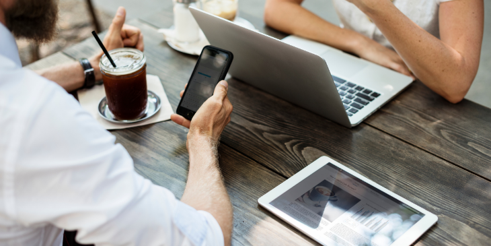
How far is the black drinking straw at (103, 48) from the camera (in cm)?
84.0
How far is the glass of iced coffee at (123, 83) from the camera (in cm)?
87.3
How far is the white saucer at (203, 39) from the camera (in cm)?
125.4
